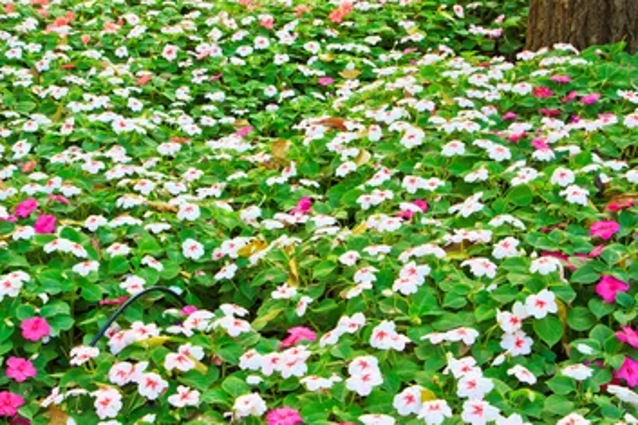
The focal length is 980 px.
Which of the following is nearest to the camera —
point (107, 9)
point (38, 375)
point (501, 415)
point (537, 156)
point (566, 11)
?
point (501, 415)

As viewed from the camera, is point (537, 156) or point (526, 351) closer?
point (526, 351)

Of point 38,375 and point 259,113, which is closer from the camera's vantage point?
point 38,375

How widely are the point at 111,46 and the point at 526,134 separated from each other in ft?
8.03

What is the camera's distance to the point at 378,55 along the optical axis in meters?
4.82

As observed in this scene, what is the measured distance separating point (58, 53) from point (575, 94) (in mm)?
2612

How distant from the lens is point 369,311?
8.64 ft

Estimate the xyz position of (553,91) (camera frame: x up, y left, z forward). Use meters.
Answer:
(0.47, -0.92, 3.84)

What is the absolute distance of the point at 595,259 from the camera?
2634 millimetres

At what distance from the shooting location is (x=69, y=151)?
3806 millimetres

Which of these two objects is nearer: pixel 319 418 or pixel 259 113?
pixel 319 418

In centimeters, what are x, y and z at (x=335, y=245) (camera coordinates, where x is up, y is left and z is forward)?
(-10, -5, 292)

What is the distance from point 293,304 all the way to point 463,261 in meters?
0.49

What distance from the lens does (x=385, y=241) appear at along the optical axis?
9.59 ft

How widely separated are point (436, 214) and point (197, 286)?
78 cm

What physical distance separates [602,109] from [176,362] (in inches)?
80.3

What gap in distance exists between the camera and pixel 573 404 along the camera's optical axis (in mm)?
2183

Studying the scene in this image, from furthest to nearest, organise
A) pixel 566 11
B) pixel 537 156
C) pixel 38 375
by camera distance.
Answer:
pixel 566 11 > pixel 537 156 > pixel 38 375

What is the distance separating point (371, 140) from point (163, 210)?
802 mm

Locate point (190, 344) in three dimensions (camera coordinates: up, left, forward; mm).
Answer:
(-343, 334, 2541)

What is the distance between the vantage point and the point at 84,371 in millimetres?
2573

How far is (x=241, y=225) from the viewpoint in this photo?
3214 mm

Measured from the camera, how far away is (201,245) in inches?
120
